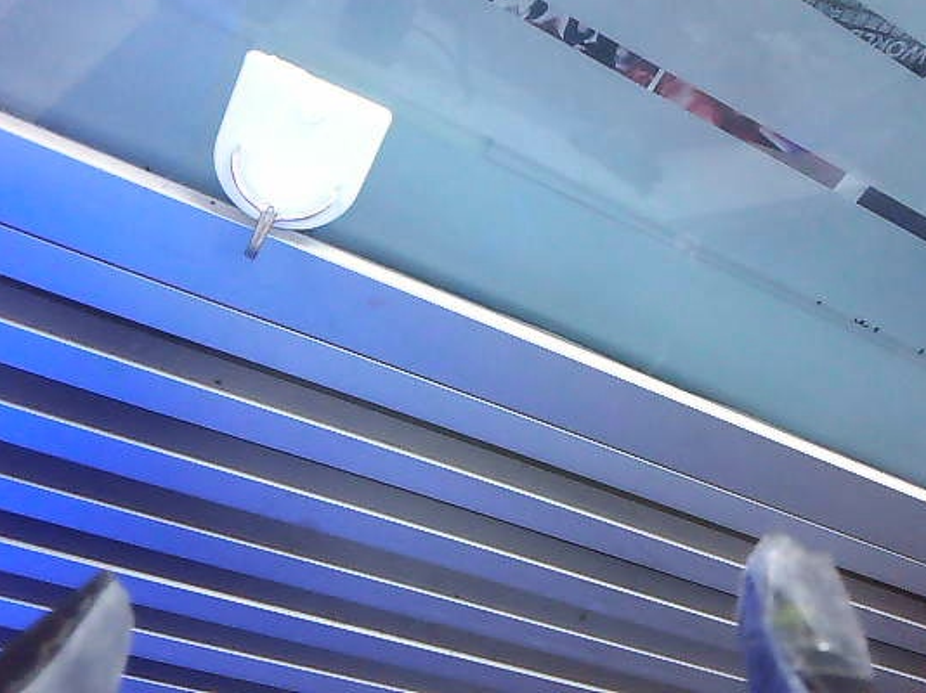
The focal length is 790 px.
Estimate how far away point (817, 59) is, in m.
0.329
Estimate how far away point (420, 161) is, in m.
0.331
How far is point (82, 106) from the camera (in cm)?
31.0
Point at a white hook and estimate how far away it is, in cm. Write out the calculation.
Position in the image: (297, 149)
Edge pixels: (217, 136), (357, 198)
Size in the image = √((357 − 217)² + (198 − 136)²) = 153 px
Real size ≈ 5.8 cm
Depth = focal length × real size / size in the image = 790 × 5.8 / 153 = 29.9 cm
